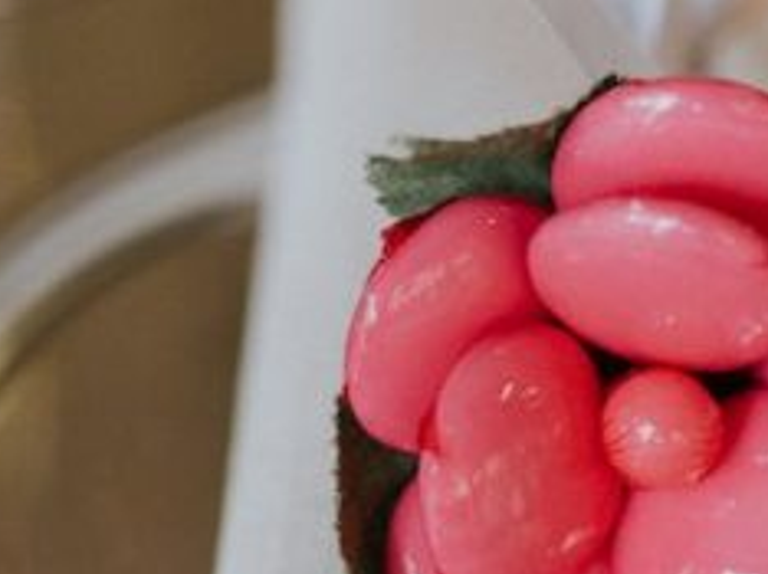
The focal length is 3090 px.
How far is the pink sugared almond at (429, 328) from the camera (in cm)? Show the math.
Opposite edges: (540, 212), (361, 430)
Real size: about 3.9 cm
Apparent size = sqrt((540 - 361)^2 + (430 - 212)^2) = 282 px
Distance from the camera = focal length * real size / apparent size = 3090 * 3.9 / 282 = 42.7 cm
